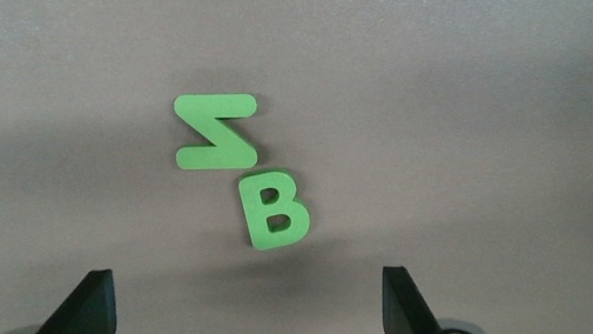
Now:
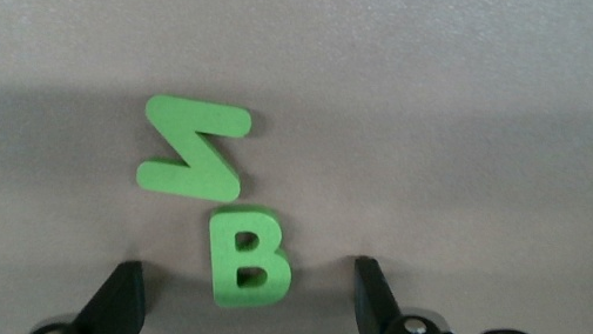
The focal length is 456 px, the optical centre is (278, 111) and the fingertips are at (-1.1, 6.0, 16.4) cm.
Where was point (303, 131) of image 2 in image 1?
[299, 103]
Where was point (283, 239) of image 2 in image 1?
[298, 189]
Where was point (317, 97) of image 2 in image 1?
[304, 74]
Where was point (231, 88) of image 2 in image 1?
[237, 80]
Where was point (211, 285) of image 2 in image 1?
[249, 233]
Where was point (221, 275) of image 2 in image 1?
[254, 225]
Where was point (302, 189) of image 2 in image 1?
[306, 149]
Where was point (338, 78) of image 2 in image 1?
[318, 57]
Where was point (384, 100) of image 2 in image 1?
[357, 68]
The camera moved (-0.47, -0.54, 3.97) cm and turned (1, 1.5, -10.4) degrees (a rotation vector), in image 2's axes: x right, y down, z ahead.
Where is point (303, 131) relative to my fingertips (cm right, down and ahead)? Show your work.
Same point in image 1: (299, 103)
Lens distortion: small
Corrected for the turn = (299, 103) rotated by (-1, -1.5, 10.4) degrees = (287, 114)
Parallax in y = 114 − 131 = -17 px
Pixels from centre = 114 − 111 = 3 px
Depth = (focal length × move down − pixels from centre × move ahead) / parallax = (456 × (-0.54) − 3 × 3.97) / (-17) = (-246.24 − 11.91) / (-17) = -258.15 / (-17) = 15.2 cm
Right of the camera = (x − centre x) × depth / focal length = (303 − 278) × 15.2 / 456 = 0.8 cm
Down from the camera = (y − centre y) × depth / focal length = (131 − 111) × 15.2 / 456 = 0.7 cm
Offset = (right, down, depth) − fingertips = (0.8, 0.7, 15.2) − (-1.1, 6.0, 16.4) = (1.9, -5.3, -1.2) cm
Between the fingers? no
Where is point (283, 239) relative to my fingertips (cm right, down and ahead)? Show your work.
Same point in image 1: (298, 189)
Lens distortion: small
Corrected for the turn = (298, 189) rotated by (-1, -1.5, 10.4) degrees = (271, 198)
Parallax in y = 198 − 239 = -41 px
Pixels from centre = 198 − 111 = 87 px
Depth = (focal length × move down − pixels from centre × move ahead) / parallax = (456 × (-0.54) − 87 × 3.97) / (-41) = (-246.24 − 345.39) / (-41) = -591.63 / (-41) = 14.4 cm
Right of the camera = (x − centre x) × depth / focal length = (283 − 278) × 14.4 / 456 = 0.2 cm
Down from the camera = (y − centre y) × depth / focal length = (239 − 111) × 14.4 / 456 = 4.0 cm
Offset = (right, down, depth) − fingertips = (0.2, 4.0, 14.4) − (-1.1, 6.0, 16.4) = (1.3, -2.0, -2.0) cm
Between the fingers? no
